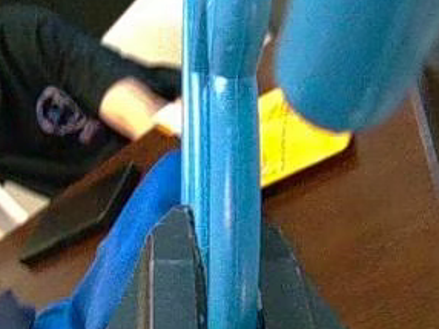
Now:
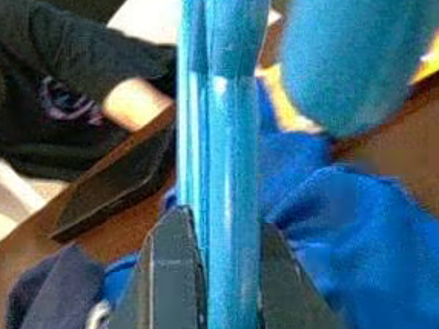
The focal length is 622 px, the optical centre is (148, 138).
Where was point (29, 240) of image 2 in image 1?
[4, 256]
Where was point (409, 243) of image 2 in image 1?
out of view
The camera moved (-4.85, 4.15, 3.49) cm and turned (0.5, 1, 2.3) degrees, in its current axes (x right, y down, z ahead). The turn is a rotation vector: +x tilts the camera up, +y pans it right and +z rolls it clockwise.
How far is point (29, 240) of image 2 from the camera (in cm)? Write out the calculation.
In image 1: (4, 256)
Lens distortion: small
Without the rotation = (4, 256) rotated by (-0.5, -1, -2.3) degrees = (-3, 268)
Shift in x = -3 − 29 = -32 px
Pixels from centre = -3 − 148 = -151 px
Depth = (focal length × move right − pixels from centre × move ahead) ÷ shift = (622 × (-4.85) − (-151) × 3.49) ÷ (-32) = (-3016.7 − (-526.99)) ÷ (-32) = -2489.71 ÷ (-32) = 77.8 cm
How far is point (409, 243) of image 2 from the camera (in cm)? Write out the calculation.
In image 1: out of view, so can't triangulate
Depth by eye ≈ 22.8 cm
